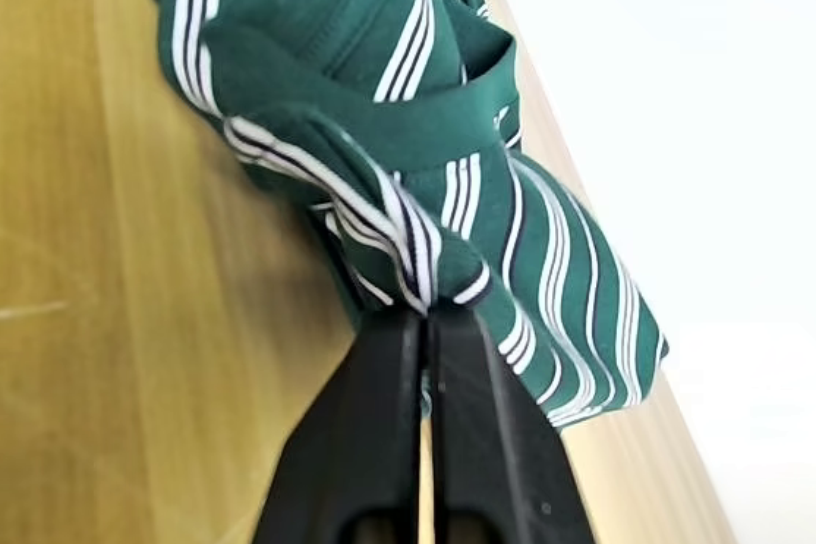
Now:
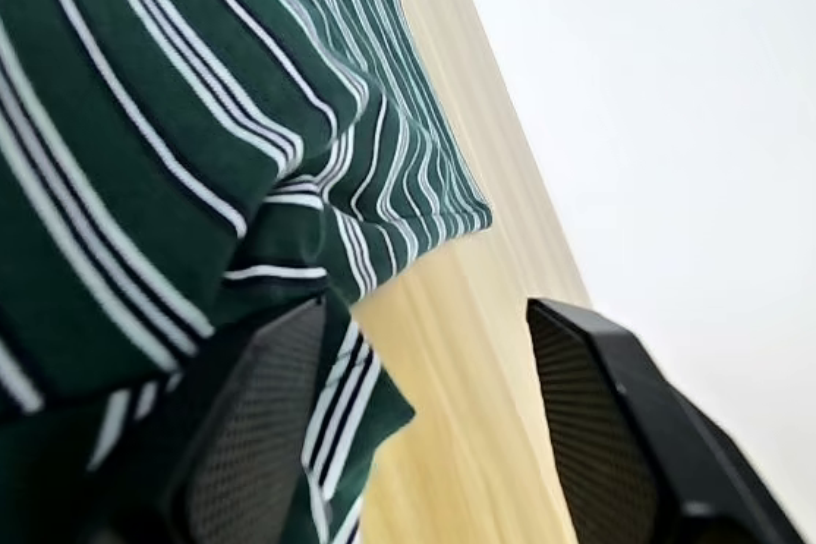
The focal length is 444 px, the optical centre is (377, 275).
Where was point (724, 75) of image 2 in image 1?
[750, 165]
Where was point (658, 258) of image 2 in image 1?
[698, 338]
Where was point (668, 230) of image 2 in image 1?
[707, 310]
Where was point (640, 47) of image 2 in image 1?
[666, 141]
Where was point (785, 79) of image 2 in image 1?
[812, 169]
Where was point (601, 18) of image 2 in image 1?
[626, 116]
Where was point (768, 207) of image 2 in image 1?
[807, 290]
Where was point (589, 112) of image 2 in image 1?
[620, 197]
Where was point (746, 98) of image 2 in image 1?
[774, 186]
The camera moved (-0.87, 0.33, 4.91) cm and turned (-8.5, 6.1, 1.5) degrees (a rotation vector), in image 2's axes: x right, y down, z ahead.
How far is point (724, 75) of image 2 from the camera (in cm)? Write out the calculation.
In image 1: (750, 165)
Lens distortion: small
Without the rotation = (750, 165) rotated by (8.5, -6.1, -1.5) degrees = (687, 95)
Parallax in x = 687 - 724 = -37 px
Pixels from centre = 687 - 377 = 310 px
Depth = (focal length × move right - pixels from centre × move ahead) / parallax = (444 × (-0.87) - 310 × 4.91) / (-37) = (-386.28 - 1522.1) / (-37) = -1908.38 / (-37) = 51.6 cm
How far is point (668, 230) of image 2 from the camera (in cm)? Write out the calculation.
In image 1: (707, 310)
Lens distortion: small
Without the rotation = (707, 310) rotated by (8.5, -6.1, -1.5) degrees = (639, 236)
Parallax in x = 639 - 668 = -29 px
Pixels from centre = 639 - 377 = 262 px
Depth = (focal length × move right - pixels from centre × move ahead) / parallax = (444 × (-0.87) - 262 × 4.91) / (-29) = (-386.28 - 1286.42) / (-29) = -1672.7 / (-29) = 57.7 cm
